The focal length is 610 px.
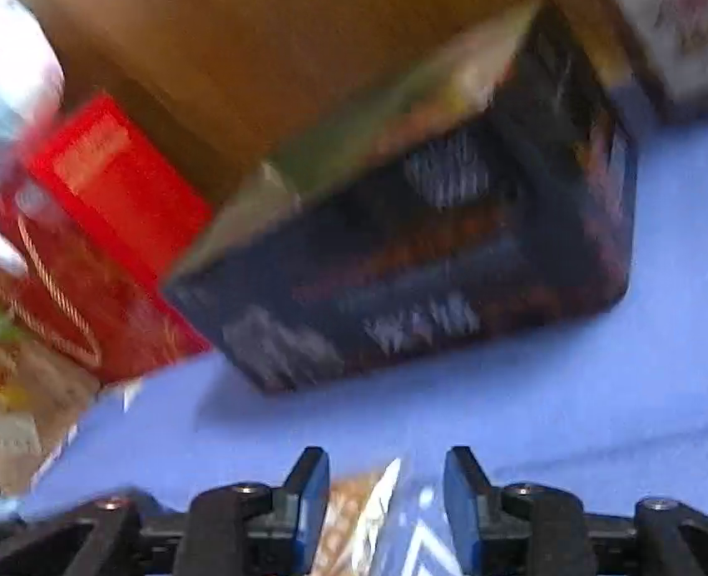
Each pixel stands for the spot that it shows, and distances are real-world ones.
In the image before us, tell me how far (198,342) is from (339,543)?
27.3 centimetres

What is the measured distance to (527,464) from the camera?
0.539 ft

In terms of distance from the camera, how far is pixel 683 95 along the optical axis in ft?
0.74

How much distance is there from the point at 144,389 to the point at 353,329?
27.6 centimetres

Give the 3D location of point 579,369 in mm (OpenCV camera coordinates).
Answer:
(69, 24, 180)

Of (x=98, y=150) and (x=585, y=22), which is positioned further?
(x=98, y=150)

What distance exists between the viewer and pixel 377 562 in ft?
0.57

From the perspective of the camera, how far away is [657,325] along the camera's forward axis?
170mm

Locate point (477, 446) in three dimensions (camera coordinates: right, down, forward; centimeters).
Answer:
(3.8, 4.9, 18.5)

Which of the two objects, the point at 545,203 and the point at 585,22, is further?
the point at 585,22

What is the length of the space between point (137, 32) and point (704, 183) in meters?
0.40

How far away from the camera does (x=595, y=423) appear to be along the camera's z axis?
159mm

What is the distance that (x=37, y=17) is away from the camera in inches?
16.92

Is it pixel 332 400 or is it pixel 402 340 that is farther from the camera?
pixel 332 400

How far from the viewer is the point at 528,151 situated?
0.551ft

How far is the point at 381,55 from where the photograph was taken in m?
0.38

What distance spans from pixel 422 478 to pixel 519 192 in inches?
3.65
